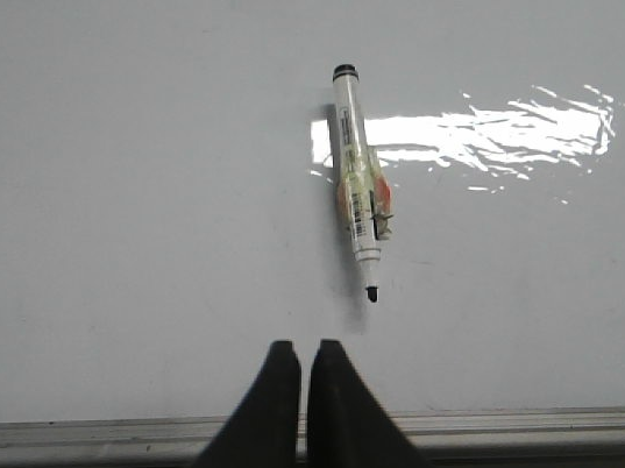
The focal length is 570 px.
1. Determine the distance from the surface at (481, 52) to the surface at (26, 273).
30.2 centimeters
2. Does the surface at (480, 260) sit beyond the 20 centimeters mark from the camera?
yes
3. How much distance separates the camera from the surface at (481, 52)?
37.0 centimeters
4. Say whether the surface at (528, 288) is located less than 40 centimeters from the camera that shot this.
yes
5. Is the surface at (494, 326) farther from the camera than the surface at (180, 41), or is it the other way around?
the surface at (180, 41)
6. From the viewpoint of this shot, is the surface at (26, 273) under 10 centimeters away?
no
